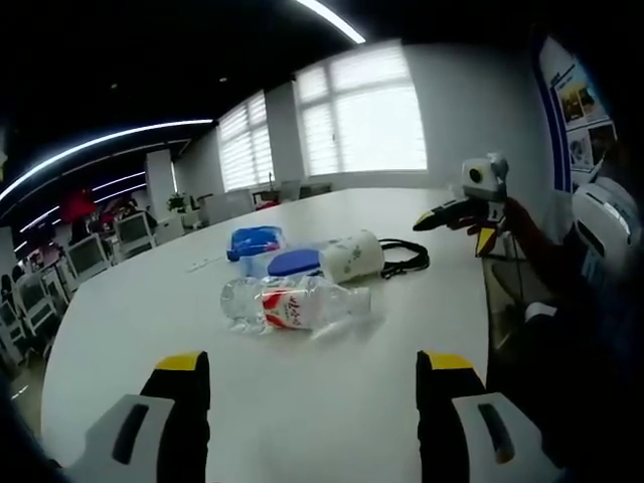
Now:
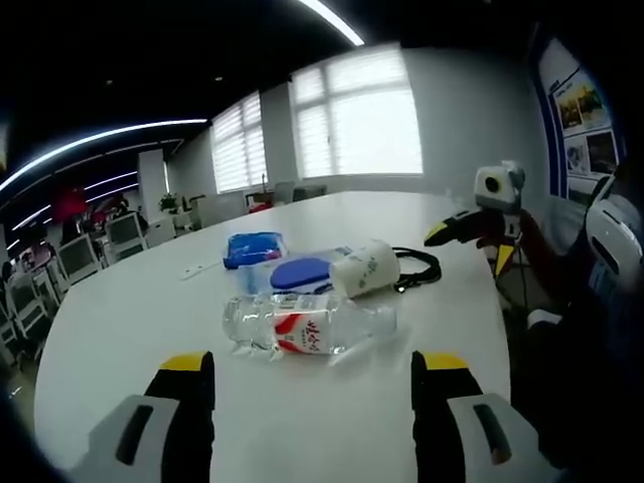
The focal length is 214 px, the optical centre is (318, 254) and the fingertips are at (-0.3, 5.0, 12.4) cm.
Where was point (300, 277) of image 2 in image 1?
[294, 265]
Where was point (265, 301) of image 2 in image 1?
[255, 282]
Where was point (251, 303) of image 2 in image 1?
[244, 285]
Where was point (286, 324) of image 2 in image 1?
[272, 300]
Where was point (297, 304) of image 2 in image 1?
[282, 283]
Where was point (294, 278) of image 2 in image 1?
[289, 266]
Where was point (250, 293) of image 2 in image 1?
[248, 280]
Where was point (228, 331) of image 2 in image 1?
[226, 309]
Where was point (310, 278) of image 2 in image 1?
[303, 266]
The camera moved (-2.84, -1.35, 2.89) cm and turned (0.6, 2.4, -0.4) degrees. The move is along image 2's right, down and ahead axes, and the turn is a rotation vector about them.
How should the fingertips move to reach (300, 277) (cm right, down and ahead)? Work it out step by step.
Match in image 1: (294, 265)
Lens distortion: small
Without the rotation = (294, 265) rotated by (-0.6, -2.4, 0.4) degrees = (285, 267)
Parallax in x = 285 - 300 = -15 px
Pixels from centre = 285 - 318 = -33 px
Depth = (focal length × move right - pixels from centre × move ahead) / parallax = (214 × (-2.84) - (-33) × 2.89) / (-15) = (-607.76 - (-95.37)) / (-15) = -512.39 / (-15) = 34.2 cm
Right of the camera = (x - centre x) × depth / focal length = (300 - 318) × 34.2 / 214 = -2.9 cm
Down from the camera = (y - centre y) × depth / focal length = (277 - 254) × 34.2 / 214 = 3.7 cm
From the fingertips = (right, down, depth) - fingertips = (-2.9, 3.7, 34.2) - (-0.3, 5.0, 12.4) = (-2.6, -1.3, 21.8) cm
Would closing now pinch that exact spot? no
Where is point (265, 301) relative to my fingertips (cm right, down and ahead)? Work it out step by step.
Match in image 1: (255, 282)
Lens distortion: small
Without the rotation = (255, 282) rotated by (-0.6, -2.4, 0.4) degrees = (245, 284)
Parallax in x = 245 - 265 = -20 px
Pixels from centre = 245 - 318 = -73 px
Depth = (focal length × move right - pixels from centre × move ahead) / parallax = (214 × (-2.84) - (-73) × 2.89) / (-20) = (-607.76 - (-210.97)) / (-20) = -396.79 / (-20) = 19.8 cm
Right of the camera ≈ -5.2 cm
Down from the camera ≈ 4.5 cm
From the fingertips = (right, down, depth) - fingertips = (-5.2, 4.5, 19.8) - (-0.3, 5.0, 12.4) = (-4.9, -0.5, 7.4) cm
Would closing now pinch that exact spot? no
